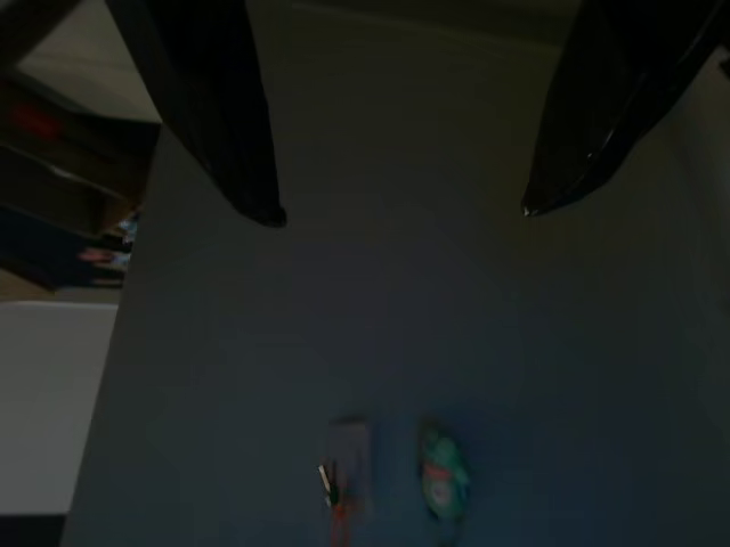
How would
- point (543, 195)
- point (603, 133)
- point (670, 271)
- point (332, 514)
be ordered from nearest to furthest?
1. point (603, 133)
2. point (543, 195)
3. point (332, 514)
4. point (670, 271)

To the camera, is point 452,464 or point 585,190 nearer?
point 585,190

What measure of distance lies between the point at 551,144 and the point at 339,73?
768 millimetres

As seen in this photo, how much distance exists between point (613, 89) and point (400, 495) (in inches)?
20.28

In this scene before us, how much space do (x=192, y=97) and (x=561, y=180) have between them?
7.2 centimetres

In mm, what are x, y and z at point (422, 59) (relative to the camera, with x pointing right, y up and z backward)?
(106, 403, -837)

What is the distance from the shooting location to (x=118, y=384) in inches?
20.32

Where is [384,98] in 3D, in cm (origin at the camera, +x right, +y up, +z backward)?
(3.5, 31.2, -78.7)

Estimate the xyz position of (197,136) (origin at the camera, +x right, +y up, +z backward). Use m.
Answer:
(-0.029, 0.024, -0.078)

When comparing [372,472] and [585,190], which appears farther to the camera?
[372,472]

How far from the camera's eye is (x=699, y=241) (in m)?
0.813

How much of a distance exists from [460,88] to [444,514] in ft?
2.260

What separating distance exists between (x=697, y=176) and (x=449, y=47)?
51.1 centimetres

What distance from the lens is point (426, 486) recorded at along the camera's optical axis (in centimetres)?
50.4

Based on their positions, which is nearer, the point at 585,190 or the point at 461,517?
the point at 585,190

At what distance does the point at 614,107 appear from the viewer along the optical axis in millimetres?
76

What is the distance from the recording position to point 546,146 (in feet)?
0.326

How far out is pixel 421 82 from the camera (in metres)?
0.816

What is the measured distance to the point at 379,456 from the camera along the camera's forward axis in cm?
52.5

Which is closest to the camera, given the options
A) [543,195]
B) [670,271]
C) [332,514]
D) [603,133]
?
[603,133]

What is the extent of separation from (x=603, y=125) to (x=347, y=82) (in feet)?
2.534

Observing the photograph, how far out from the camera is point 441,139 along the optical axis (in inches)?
30.58

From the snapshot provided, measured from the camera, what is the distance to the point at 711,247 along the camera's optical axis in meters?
0.808
